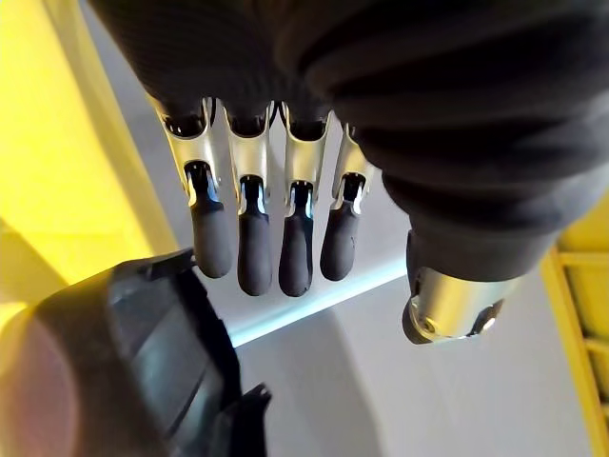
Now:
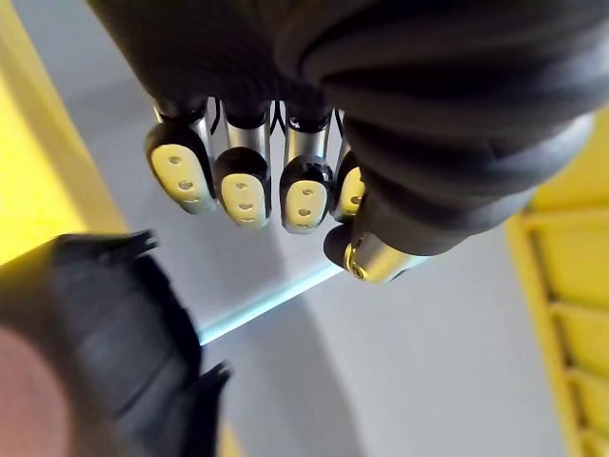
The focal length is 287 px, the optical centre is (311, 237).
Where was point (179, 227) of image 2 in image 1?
hidden
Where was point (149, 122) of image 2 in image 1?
hidden
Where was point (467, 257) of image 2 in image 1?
hidden
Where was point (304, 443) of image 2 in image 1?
out of view
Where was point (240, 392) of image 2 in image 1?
hidden
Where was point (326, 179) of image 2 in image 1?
moved
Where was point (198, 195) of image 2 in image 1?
moved
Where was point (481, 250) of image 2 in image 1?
hidden
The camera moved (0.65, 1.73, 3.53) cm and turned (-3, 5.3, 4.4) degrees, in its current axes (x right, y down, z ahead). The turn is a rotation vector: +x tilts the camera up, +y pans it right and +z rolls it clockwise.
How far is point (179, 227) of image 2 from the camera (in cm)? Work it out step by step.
Match in image 1: hidden, so can't triangulate
Depth ≈ 70.7 cm
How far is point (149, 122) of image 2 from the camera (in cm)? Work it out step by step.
Match in image 1: hidden, so can't triangulate
Depth ≈ 68.6 cm
